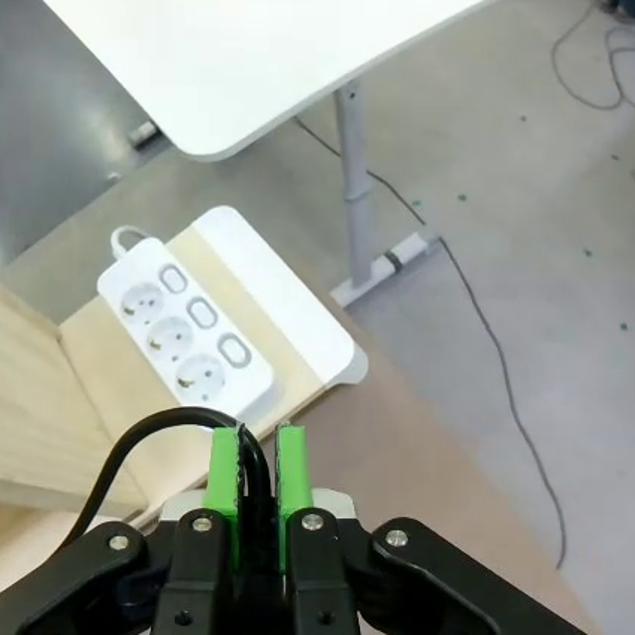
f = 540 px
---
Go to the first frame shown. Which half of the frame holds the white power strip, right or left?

Left

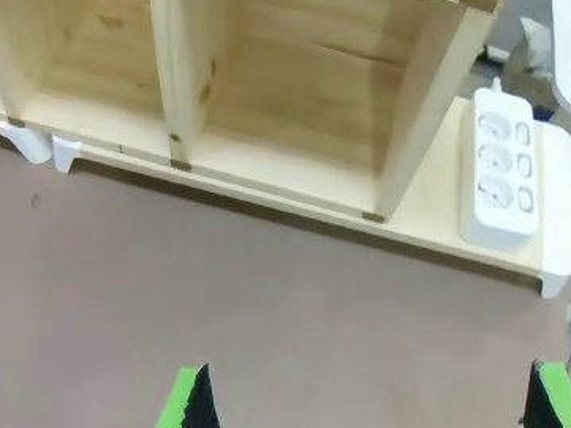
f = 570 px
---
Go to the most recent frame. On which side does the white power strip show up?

Right

